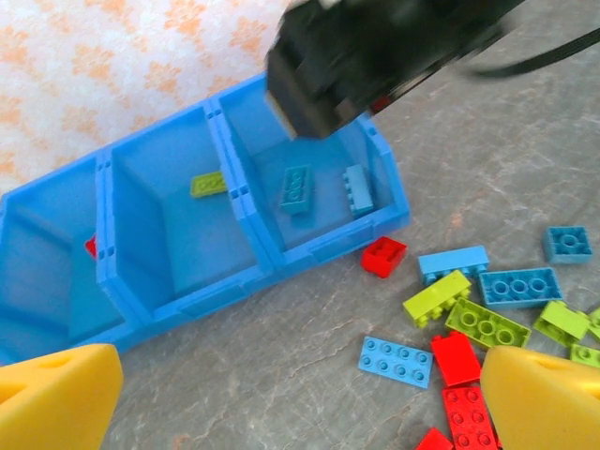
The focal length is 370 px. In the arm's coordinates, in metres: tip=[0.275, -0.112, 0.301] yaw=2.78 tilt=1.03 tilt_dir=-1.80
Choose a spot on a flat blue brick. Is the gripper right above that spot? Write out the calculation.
Flat blue brick: at (398, 361)
Going straight down, the gripper lands at: (375, 431)
Gap right in the picture ≈ 0.029 m
Gap up in the picture ≈ 0.056 m
Picture right, in the arm's axes = (cos(yaw), sin(yaw)) = (cos(2.78), sin(2.78)) = (-0.935, 0.354)
Picture up, in the arm's axes = (-sin(yaw), cos(yaw)) = (-0.354, -0.935)
Move = gap right × picture right + gap up × picture up = 0.029 × (-0.935, 0.354) + 0.056 × (-0.354, -0.935) = (-0.047, -0.042) m
New position = tip + move = (0.275, -0.112) + (-0.047, -0.042) = (0.228, -0.154) m
Distance to move = √((-0.047)² + (-0.042)²) = 0.063 m
Lined up (within 0.02 m)? 0.063 ≥ 0.02, so no
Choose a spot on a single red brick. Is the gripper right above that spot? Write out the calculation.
Single red brick: at (382, 255)
Going straight down, the gripper lands at: (375, 431)
Gap right in the picture ≈ 0.029 m
Gap up in the picture ≈ 0.165 m
Picture right, in the arm's axes = (cos(yaw), sin(yaw)) = (cos(2.78), sin(2.78)) = (-0.935, 0.354)
Picture up, in the arm's axes = (-sin(yaw), cos(yaw)) = (-0.354, -0.935)
Move = gap right × picture right + gap up × picture up = 0.029 × (-0.935, 0.354) + 0.165 × (-0.354, -0.935) = (-0.086, -0.144) m
New position = tip + move = (0.275, -0.112) + (-0.086, -0.144) = (0.189, -0.256) m
Distance to move = √((-0.086)² + (-0.144)²) = 0.168 m
Lined up (within 0.02 m)? 0.168 ≥ 0.02, so no
